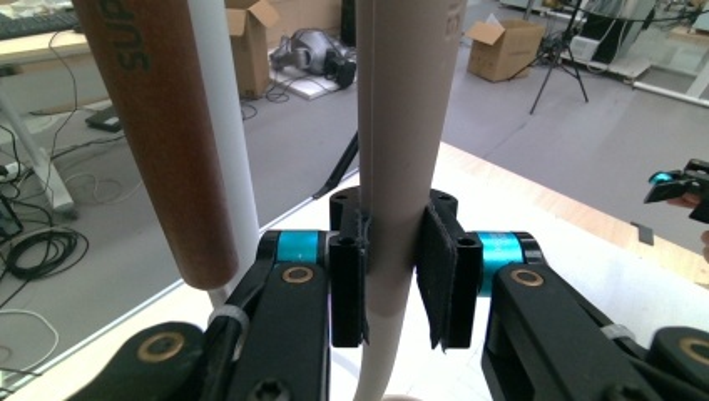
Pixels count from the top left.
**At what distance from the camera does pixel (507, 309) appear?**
0.066 m

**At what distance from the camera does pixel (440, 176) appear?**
0.680 m

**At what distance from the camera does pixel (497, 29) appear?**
2.519 m

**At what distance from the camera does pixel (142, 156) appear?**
0.080 m

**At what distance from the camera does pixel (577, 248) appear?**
0.556 m

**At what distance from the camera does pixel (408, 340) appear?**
0.423 m

